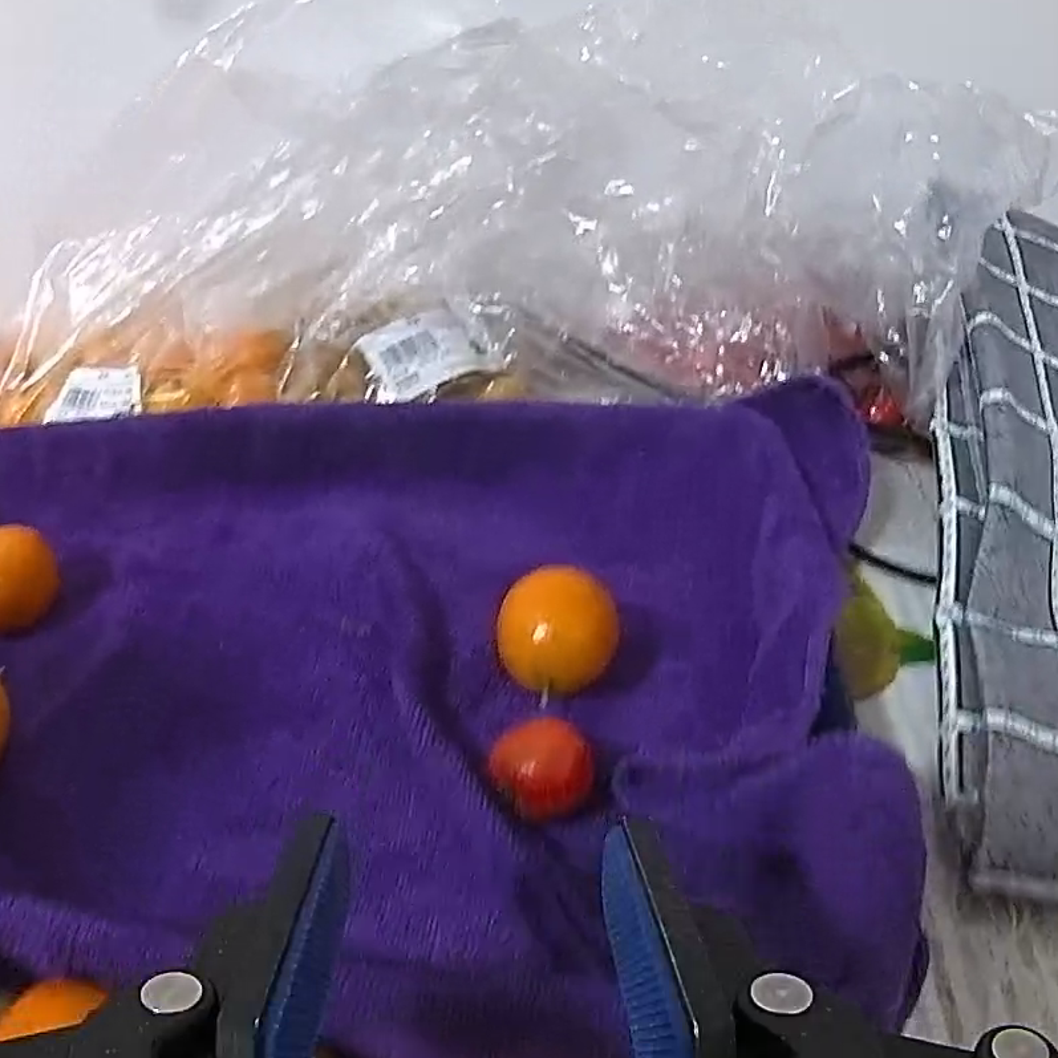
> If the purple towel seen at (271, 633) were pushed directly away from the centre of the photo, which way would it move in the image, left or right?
Left.
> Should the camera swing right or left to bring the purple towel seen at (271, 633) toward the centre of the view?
Left.
